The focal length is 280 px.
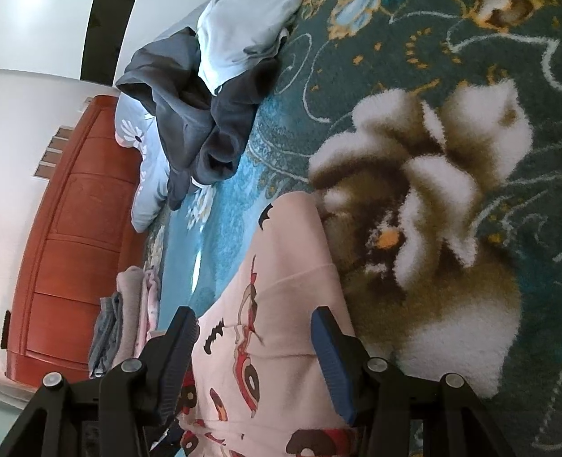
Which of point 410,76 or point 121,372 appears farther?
point 410,76

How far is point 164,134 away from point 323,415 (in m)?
0.452

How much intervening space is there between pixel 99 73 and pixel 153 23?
2.019 ft

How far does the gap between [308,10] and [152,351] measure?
0.365 meters

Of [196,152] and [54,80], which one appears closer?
[196,152]

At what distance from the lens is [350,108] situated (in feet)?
0.524

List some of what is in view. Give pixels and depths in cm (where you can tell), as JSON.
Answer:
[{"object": "light blue pillow", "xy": [247, 28], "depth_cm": 28.5}, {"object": "dark grey garment", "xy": [189, 114], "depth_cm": 32.3}, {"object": "headboard", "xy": [73, 248], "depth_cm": 96.5}, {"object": "blue-green blanket", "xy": [454, 46]}]

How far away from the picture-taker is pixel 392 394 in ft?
0.205

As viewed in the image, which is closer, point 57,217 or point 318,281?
point 318,281

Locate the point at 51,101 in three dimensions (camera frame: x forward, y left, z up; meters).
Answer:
(1.275, 1.587, 0.944)

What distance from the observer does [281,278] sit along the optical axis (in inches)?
5.53

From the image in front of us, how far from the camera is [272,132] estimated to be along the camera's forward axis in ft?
0.854

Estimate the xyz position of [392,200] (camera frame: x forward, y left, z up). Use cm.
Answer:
(11.9, -5.2, 1.3)

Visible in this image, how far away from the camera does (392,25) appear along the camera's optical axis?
132mm

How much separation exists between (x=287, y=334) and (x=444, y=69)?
15.3 cm

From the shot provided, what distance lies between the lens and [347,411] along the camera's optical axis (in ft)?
0.216

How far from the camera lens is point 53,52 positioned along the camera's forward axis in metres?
1.148

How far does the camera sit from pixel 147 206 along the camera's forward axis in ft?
3.057
